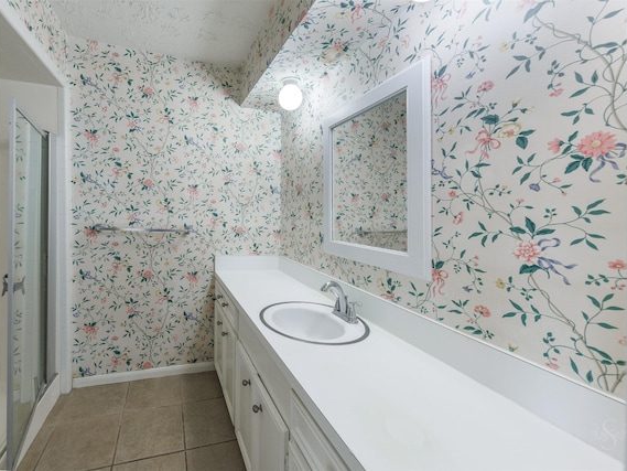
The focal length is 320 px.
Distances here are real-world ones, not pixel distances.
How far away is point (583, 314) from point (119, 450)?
2055mm

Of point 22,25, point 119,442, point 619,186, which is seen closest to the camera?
point 619,186

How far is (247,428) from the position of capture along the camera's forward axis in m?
1.36

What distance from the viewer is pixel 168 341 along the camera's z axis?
232 centimetres

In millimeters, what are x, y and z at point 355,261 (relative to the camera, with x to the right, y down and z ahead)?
(194, 124, 1501)

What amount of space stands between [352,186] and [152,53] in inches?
71.2

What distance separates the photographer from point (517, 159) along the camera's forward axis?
820mm

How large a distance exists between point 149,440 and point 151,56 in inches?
96.1

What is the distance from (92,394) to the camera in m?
2.06

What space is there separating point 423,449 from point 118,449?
5.67 ft

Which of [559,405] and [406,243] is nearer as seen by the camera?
[559,405]

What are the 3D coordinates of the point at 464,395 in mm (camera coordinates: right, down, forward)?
(385, 409, 828)

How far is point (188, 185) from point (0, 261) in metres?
1.19

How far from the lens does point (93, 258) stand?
6.93 feet

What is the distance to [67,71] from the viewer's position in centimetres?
201

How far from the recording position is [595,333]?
0.68 meters

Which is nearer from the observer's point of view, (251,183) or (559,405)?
(559,405)

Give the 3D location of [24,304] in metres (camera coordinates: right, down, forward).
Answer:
(-1.44, 0.35, 1.52)

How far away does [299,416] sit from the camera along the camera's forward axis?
2.79 feet

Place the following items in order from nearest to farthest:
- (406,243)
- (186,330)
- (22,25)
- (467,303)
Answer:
(467,303) → (406,243) → (22,25) → (186,330)

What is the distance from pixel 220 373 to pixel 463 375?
163 cm

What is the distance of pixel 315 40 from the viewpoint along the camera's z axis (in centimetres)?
141

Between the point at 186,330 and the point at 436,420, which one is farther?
the point at 186,330
